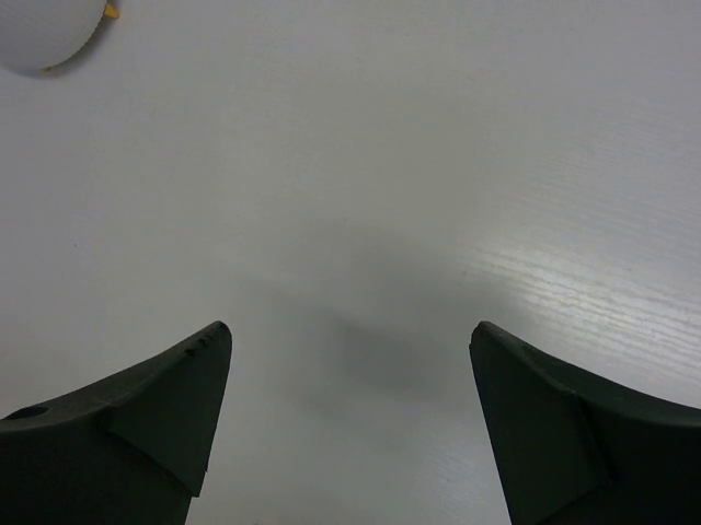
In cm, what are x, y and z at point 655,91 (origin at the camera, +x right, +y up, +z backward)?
(17.3, 10.1, -24.6)

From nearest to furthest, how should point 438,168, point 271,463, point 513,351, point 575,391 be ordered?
point 575,391
point 513,351
point 438,168
point 271,463

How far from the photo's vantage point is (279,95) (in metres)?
0.320

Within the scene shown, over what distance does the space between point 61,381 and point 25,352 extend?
0.050 meters

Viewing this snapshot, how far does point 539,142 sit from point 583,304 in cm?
10.1

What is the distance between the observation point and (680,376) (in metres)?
0.234

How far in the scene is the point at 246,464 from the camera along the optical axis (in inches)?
12.19

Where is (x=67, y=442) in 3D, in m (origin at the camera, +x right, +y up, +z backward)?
(-0.043, -0.027, -0.064)

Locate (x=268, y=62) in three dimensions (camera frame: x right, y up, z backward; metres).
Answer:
(-0.066, 0.154, -0.325)

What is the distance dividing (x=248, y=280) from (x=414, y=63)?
7.55 inches

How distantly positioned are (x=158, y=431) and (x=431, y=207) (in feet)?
0.727

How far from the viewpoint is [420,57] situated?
0.949 ft

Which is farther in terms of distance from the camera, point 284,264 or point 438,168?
point 284,264

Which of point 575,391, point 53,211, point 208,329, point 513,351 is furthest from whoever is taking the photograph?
point 53,211

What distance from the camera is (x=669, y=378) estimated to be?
0.771 ft

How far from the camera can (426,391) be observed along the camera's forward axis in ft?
0.901

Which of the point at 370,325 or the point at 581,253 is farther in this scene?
the point at 370,325

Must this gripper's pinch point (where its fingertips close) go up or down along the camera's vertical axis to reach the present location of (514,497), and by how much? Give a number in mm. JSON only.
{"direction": "down", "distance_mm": 36}

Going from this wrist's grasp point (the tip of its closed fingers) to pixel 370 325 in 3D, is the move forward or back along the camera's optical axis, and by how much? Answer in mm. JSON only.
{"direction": "forward", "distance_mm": 140}

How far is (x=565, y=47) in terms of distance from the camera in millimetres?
262

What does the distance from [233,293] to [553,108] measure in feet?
0.818

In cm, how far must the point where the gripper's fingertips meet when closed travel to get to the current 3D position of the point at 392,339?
13.9

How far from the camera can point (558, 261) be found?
25.6 cm

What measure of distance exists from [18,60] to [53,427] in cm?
42.2

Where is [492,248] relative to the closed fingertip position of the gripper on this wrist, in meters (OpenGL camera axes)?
(0.087, 0.034, -0.119)

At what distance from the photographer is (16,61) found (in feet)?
1.169
